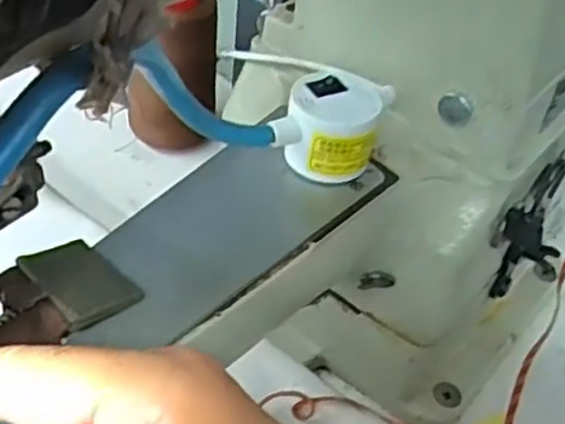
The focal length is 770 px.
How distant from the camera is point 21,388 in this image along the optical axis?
0.20 metres

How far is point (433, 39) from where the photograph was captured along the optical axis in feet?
1.03

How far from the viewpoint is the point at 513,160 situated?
12.78 inches

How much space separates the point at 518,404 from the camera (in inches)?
16.54

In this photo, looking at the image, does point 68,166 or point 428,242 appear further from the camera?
point 68,166

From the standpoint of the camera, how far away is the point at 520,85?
0.30 metres

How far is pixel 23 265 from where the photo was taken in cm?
25.5

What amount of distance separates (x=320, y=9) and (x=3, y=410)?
0.721ft

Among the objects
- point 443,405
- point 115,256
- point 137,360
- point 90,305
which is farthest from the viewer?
point 443,405

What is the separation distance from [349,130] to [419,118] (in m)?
0.05

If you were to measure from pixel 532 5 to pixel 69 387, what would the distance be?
20.6 cm

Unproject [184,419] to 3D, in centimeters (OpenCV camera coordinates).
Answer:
(-2.4, 5.0, 18.8)

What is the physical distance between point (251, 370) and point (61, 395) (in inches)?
8.06

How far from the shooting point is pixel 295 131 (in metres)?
0.30

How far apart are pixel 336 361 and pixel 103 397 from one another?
252 millimetres

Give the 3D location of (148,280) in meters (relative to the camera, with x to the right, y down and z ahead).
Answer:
(-0.046, 0.024, 0.267)

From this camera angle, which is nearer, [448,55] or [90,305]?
[90,305]

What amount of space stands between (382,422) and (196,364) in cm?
21.1

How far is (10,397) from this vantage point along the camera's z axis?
0.20 metres

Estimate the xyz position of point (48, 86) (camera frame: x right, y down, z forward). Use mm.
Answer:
(-47, -25, 157)

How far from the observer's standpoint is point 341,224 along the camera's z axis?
0.30m

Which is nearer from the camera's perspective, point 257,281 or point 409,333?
point 257,281

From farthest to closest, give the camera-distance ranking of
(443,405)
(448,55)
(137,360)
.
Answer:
1. (443,405)
2. (448,55)
3. (137,360)
